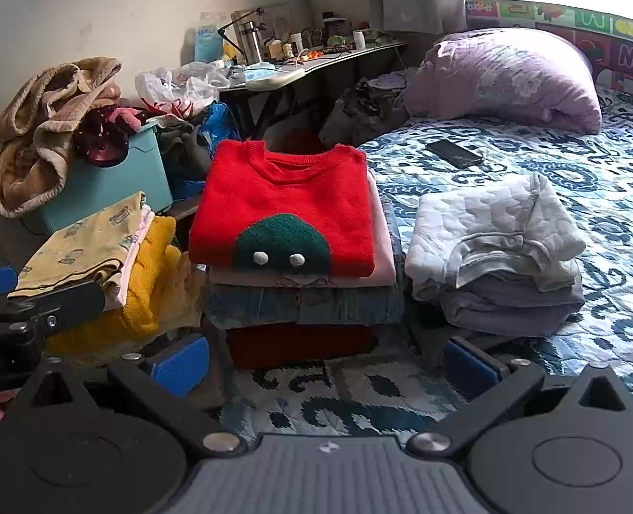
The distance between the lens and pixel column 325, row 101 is 207.5 centimetres.
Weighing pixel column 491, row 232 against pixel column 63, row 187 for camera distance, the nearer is pixel column 491, row 232.
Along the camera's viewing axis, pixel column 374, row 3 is 141.9 centimetres out.
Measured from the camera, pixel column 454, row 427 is 6.1 centimetres away.
